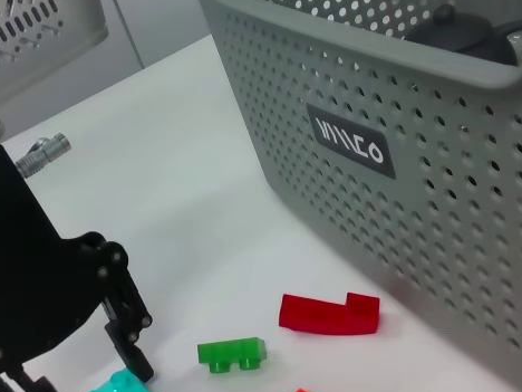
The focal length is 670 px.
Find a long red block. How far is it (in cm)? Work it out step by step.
Pixel: (303, 314)
Endpoints: (280, 313), (378, 313)
Apparent span = 378 - 280 = 98 px
True span ≈ 4.7 cm
Distance = focal length · true span / apparent span = 670 · 4.7 / 98 = 32.1 cm
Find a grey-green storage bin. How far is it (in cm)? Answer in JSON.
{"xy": [419, 208], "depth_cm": 26.6}
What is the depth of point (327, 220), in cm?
35.9
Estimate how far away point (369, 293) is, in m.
0.352
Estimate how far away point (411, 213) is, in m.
0.274
